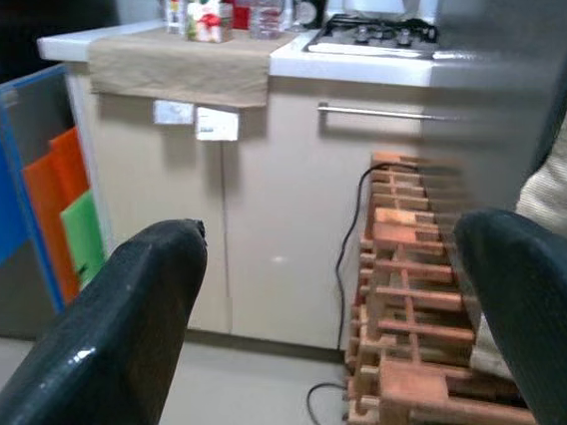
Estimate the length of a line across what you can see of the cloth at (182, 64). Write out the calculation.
True size ≈ 30.8 cm
Edge pixels: (90, 57), (267, 71)
Apparent size = √((267 - 90)² + (71 - 57)²) = 178 px
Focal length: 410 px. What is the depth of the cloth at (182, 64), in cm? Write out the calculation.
Distance = focal length × true size / apparent size = 410 × 30.8 / 178 = 70.9 cm
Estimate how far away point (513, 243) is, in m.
0.080
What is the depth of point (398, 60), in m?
0.669
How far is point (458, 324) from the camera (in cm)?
40.8
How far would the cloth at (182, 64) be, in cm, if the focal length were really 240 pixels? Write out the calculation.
Distance = focal length × true size / apparent size = 240 × 30.8 / 178 = 41.5 cm
